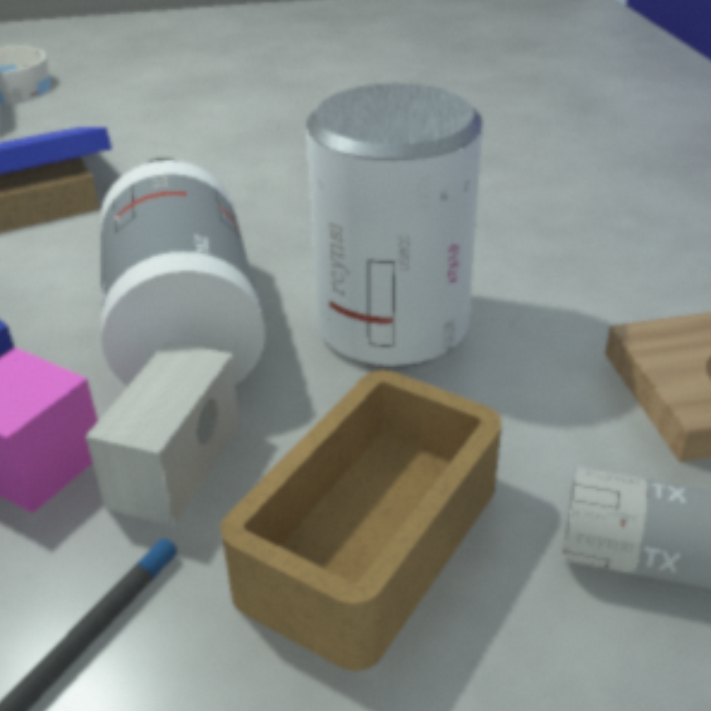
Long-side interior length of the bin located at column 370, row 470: 8.9 cm
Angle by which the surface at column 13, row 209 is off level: 89 deg
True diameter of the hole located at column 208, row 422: 1.9 cm
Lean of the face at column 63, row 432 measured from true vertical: 0 deg
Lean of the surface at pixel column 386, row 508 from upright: 90 deg
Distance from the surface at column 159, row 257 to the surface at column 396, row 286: 9.9 cm
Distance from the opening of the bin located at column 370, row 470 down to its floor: 2.7 cm
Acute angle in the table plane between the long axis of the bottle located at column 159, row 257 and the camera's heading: 12 deg
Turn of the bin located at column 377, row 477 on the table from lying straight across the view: 58 deg
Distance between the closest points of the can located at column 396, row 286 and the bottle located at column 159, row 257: 2.9 cm
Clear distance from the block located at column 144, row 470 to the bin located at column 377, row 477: 3.7 cm
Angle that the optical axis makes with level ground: 37 deg
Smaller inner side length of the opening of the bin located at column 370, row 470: 4.4 cm
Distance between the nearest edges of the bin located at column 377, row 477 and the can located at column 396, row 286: 4.2 cm
